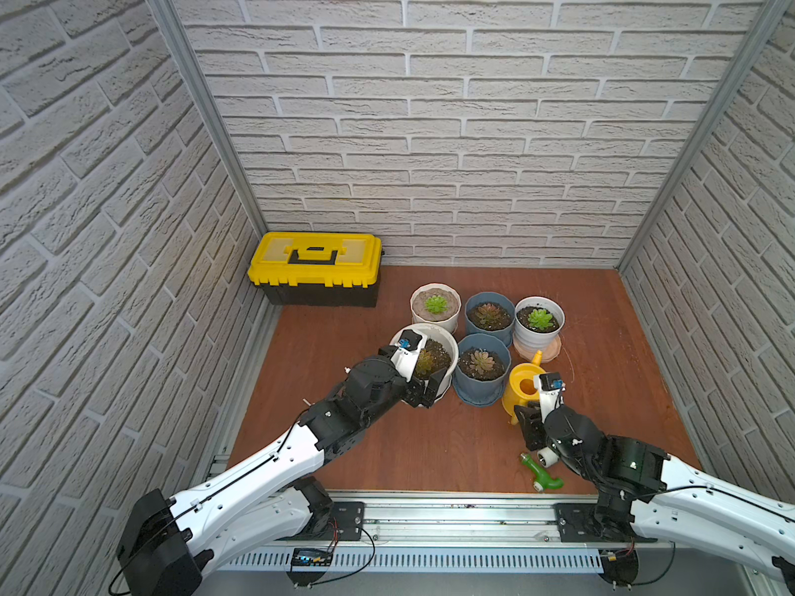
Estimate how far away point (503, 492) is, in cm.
79.9
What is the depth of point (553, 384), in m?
0.66
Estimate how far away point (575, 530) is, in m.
0.74
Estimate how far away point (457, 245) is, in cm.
120.2
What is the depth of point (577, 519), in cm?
74.7
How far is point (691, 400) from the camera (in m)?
0.94
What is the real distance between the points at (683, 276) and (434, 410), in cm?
75.6
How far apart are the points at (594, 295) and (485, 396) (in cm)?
52.6
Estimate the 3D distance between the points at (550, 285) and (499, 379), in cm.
49.2
